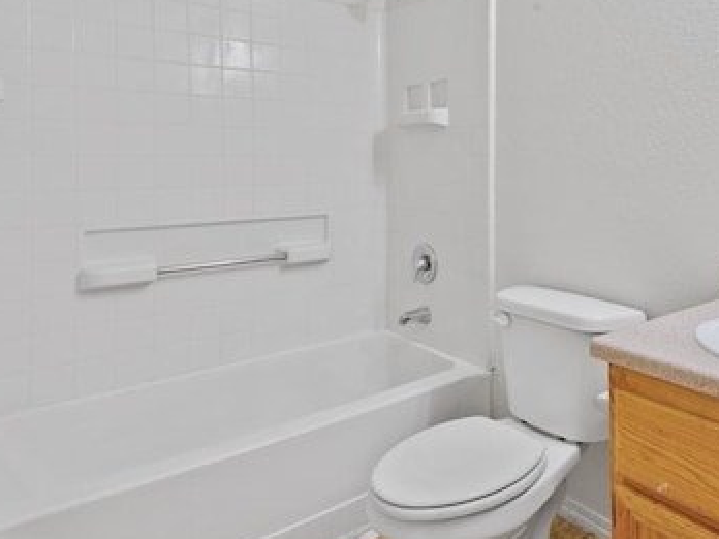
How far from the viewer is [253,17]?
7.21 ft

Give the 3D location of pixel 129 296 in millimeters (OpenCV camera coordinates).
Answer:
(-753, 76, 2142)

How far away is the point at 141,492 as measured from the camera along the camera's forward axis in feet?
5.07

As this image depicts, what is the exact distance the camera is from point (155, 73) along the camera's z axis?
2.09m

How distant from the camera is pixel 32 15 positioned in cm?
191

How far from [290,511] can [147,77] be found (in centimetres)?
149

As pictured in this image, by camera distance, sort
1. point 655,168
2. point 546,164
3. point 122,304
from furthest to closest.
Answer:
point 122,304, point 546,164, point 655,168

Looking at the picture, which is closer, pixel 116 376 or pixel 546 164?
pixel 546 164

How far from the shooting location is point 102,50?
2.01 m

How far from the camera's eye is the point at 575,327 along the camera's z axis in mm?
1405

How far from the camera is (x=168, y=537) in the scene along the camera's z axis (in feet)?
5.23

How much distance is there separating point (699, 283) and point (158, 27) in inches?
76.0

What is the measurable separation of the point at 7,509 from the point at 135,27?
1.46m

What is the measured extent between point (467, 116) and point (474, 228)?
41 centimetres

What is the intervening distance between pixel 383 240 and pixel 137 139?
1041mm

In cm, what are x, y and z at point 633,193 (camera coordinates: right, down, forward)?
(76, -21, 145)

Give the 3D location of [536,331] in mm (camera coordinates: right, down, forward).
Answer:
(498, 170, 1539)

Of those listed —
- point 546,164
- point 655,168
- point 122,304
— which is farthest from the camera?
point 122,304

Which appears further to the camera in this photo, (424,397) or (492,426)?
(424,397)

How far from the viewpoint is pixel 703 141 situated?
1251mm

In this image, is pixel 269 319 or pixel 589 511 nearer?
pixel 589 511

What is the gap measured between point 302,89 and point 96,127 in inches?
29.1

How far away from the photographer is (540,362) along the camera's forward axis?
5.05 feet
